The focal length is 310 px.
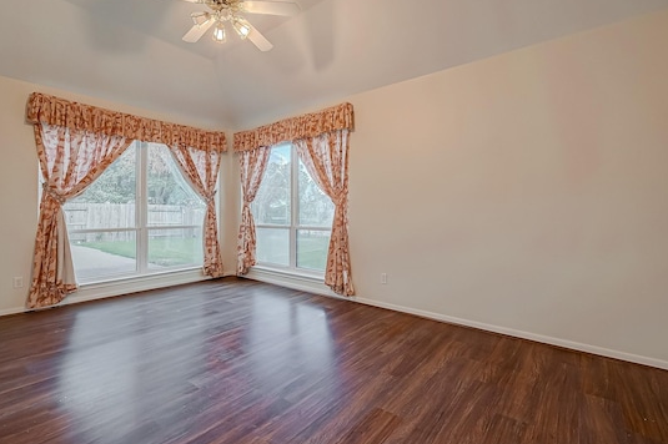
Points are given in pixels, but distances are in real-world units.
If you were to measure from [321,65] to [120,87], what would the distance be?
265 centimetres

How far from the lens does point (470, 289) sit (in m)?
3.10

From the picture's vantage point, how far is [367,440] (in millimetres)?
1572

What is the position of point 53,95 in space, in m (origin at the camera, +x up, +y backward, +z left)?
(1.50, -3.52, 3.30)

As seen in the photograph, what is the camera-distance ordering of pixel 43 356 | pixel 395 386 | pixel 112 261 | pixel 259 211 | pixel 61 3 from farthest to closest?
1. pixel 259 211
2. pixel 112 261
3. pixel 61 3
4. pixel 43 356
5. pixel 395 386

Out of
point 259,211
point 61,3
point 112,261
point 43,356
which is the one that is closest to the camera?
point 43,356

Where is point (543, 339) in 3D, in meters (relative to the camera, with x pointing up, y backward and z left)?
(-1.02, -2.73, -1.83)

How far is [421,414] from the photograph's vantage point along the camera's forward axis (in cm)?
178

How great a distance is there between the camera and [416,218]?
342 centimetres

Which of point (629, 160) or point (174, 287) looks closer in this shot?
point (629, 160)

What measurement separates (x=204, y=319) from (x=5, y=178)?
2.68 meters

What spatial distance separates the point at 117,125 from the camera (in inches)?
157

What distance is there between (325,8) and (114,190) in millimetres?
3616

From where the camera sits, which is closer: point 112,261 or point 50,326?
point 50,326

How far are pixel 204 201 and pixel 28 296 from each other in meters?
2.36

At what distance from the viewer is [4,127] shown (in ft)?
10.7

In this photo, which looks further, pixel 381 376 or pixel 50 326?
pixel 50 326

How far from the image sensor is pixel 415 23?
2.82 m

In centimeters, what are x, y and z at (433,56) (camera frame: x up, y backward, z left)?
(169, -306, -102)

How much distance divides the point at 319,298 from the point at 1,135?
13.1 feet

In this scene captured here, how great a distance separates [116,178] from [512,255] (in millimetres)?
4943

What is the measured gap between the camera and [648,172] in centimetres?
229

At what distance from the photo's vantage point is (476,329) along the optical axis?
304cm
